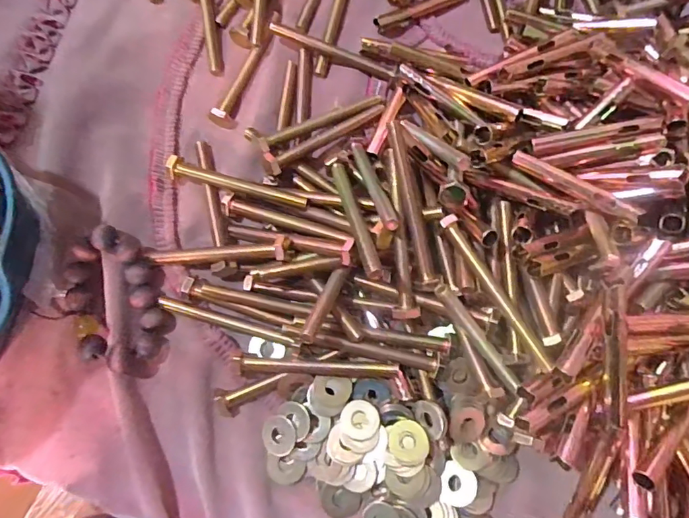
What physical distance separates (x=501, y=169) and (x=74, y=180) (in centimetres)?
29.5

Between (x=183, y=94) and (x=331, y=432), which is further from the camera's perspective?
(x=183, y=94)

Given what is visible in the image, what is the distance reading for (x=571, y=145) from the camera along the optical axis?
325 mm

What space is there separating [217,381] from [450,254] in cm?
17.4

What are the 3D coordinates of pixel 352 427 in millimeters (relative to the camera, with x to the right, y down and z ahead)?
(5, 106, 313)

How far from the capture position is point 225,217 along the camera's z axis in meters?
0.340

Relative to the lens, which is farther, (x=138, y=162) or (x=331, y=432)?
(x=138, y=162)

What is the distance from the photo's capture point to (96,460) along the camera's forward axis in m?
0.318

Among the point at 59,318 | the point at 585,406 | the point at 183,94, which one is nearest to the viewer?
the point at 585,406

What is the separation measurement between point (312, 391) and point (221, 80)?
0.793 feet

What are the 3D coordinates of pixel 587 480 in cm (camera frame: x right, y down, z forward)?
(14.6, 13.2, 30.2)

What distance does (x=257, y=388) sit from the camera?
1.041ft

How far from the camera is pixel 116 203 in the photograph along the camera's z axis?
33.7cm

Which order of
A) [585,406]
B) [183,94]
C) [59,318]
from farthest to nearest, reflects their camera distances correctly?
1. [183,94]
2. [59,318]
3. [585,406]

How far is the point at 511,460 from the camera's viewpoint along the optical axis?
0.325 m

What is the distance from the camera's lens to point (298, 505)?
0.318m

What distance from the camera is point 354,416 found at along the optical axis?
31.5 centimetres

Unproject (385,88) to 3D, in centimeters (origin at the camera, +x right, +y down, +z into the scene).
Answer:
(3.2, -13.3, 37.7)

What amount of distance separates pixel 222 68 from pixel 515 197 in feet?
0.783

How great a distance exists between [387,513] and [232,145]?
0.894 feet

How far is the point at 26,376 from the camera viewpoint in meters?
0.318

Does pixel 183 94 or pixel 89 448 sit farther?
pixel 183 94

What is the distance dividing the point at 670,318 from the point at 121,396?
0.343 metres
